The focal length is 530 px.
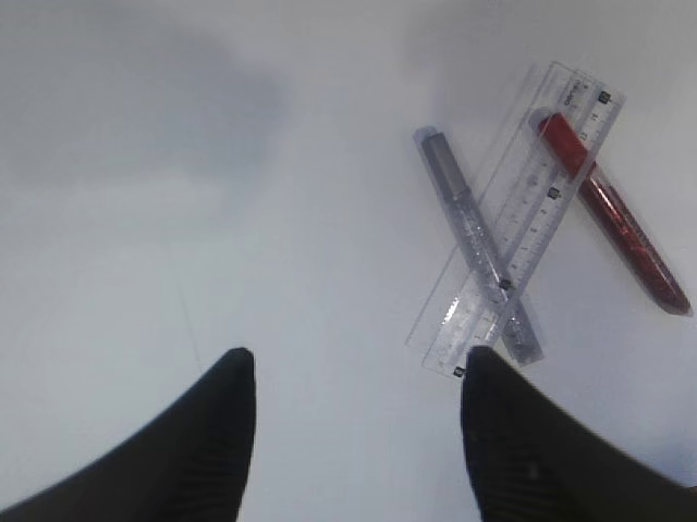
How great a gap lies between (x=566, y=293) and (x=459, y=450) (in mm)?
103

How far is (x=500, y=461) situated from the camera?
3.71 inches

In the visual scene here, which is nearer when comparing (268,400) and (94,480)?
(94,480)

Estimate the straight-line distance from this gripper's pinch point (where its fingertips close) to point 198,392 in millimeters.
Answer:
38

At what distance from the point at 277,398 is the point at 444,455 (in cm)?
9.7

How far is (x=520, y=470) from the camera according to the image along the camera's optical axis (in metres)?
0.086

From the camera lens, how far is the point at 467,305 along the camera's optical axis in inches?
10.93

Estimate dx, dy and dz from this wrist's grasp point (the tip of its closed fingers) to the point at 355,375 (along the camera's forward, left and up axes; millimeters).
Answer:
(158, -1, -37)

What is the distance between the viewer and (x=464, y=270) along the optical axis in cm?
27.5

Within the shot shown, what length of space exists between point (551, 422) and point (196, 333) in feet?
0.687

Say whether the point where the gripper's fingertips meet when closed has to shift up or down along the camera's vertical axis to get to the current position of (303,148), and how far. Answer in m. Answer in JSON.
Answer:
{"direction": "up", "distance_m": 0.077}

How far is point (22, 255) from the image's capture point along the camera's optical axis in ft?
0.819

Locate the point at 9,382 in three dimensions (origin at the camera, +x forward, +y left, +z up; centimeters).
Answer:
(25.9, 16.3, -6.7)

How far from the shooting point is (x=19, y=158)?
242mm

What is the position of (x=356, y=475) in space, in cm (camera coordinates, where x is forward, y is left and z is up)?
(28.8, -0.4, -12.4)

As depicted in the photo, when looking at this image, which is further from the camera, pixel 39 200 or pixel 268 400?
pixel 268 400

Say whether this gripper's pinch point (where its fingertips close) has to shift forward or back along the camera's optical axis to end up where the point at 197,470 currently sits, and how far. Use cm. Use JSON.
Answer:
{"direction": "back", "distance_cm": 3.9}

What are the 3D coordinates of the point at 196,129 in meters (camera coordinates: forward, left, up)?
(0.248, 0.070, 0.053)

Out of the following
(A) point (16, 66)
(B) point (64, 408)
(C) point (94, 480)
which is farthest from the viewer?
(B) point (64, 408)

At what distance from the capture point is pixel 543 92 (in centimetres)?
26.4

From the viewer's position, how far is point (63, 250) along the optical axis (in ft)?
0.825

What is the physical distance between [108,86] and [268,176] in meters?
0.080

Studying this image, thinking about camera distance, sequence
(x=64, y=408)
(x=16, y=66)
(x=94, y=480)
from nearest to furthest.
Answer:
(x=94, y=480)
(x=16, y=66)
(x=64, y=408)

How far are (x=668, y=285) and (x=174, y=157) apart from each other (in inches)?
10.05

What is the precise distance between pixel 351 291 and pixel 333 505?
118mm

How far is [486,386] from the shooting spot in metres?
0.100

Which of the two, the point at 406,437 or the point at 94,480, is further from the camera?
the point at 406,437
